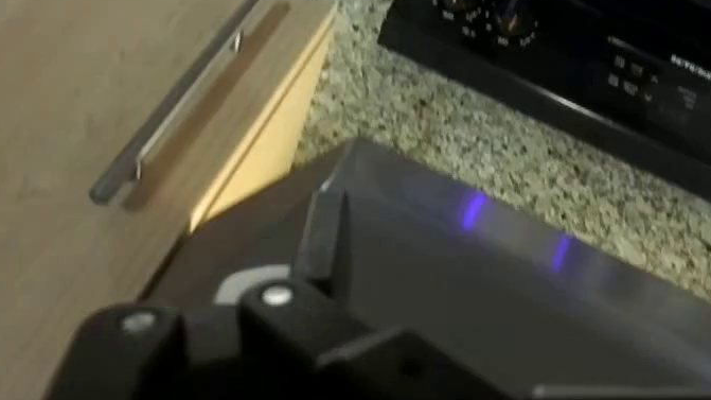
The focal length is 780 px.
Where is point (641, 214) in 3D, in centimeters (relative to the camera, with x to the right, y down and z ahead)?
(36.6, 1.9, 97.3)

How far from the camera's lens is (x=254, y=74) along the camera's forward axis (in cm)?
55.0

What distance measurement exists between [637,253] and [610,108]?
18.2 cm

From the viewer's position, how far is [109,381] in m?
0.101

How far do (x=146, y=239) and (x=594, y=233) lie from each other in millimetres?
636

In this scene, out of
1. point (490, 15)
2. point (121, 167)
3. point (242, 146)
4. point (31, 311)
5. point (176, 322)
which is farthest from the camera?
point (490, 15)

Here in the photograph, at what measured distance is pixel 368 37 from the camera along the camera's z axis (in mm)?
1014

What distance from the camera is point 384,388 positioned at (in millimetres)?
90

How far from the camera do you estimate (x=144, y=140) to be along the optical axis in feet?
1.598

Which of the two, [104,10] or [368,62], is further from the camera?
[368,62]

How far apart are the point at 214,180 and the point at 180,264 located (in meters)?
0.066

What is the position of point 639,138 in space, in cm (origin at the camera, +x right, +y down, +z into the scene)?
(35.4, -7.6, 94.1)

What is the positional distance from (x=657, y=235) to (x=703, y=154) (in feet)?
0.381

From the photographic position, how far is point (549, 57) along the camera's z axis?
956mm

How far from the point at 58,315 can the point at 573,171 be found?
711 millimetres

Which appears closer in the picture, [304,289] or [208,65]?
[304,289]

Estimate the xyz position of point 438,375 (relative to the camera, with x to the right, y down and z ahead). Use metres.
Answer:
(0.010, 0.021, 0.093)

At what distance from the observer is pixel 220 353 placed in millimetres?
116

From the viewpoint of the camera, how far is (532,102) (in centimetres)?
96.0

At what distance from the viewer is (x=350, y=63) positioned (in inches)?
38.74

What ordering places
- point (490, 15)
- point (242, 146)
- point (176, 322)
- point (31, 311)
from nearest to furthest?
point (176, 322) → point (31, 311) → point (242, 146) → point (490, 15)

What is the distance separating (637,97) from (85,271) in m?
0.736

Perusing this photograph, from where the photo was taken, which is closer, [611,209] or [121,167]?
[121,167]
